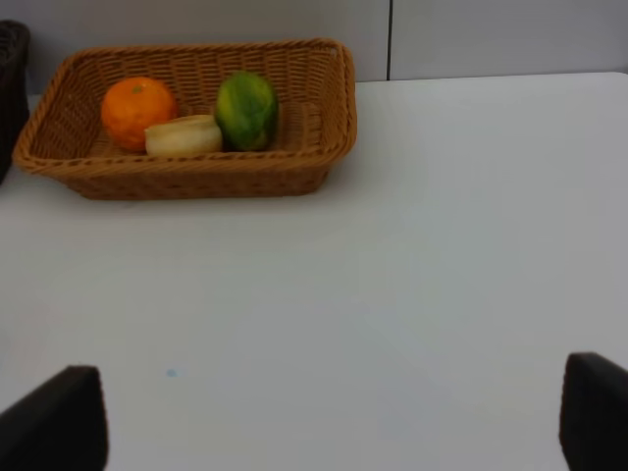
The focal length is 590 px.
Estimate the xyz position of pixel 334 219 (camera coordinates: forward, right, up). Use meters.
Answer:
(0.536, 0.020, 0.019)

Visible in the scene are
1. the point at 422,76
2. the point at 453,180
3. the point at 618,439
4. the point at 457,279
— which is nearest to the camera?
the point at 618,439

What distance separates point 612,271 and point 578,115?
0.714 feet

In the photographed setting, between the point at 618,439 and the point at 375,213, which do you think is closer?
the point at 618,439

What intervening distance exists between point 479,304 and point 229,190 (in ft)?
0.81

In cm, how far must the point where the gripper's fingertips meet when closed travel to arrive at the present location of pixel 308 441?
28.9

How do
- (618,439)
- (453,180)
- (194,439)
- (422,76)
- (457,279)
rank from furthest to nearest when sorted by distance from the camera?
(422,76) → (453,180) → (457,279) → (194,439) → (618,439)

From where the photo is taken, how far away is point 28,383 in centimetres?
43.4

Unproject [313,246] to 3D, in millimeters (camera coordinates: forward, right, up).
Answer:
(513, 1, -6)

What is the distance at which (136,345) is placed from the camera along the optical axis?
45.2 centimetres

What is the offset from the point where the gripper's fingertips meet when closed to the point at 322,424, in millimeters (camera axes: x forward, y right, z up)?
(278, 2, -93)

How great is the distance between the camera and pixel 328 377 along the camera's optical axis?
42.3 centimetres

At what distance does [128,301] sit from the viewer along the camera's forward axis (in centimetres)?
48.3

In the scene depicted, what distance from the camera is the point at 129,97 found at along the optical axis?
56.6cm

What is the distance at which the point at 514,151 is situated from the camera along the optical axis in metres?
0.59

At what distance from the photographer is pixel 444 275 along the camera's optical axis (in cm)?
48.2

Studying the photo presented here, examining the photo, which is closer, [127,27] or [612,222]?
[612,222]

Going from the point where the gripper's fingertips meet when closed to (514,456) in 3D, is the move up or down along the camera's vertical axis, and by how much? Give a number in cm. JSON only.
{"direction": "down", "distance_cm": 10.6}

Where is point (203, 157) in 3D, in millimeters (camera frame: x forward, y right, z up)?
(505, -93, 70)

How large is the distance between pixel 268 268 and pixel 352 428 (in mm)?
159

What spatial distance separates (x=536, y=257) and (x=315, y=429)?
233 millimetres

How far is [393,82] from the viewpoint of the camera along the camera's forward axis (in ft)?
2.27

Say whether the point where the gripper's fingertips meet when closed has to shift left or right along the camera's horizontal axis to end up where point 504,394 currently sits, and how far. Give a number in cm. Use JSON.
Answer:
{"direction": "right", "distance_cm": 12.6}

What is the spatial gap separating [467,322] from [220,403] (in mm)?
192

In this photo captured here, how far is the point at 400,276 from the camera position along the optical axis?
0.48 metres

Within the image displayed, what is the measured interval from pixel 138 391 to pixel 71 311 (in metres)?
0.10

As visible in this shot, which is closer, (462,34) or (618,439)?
(618,439)
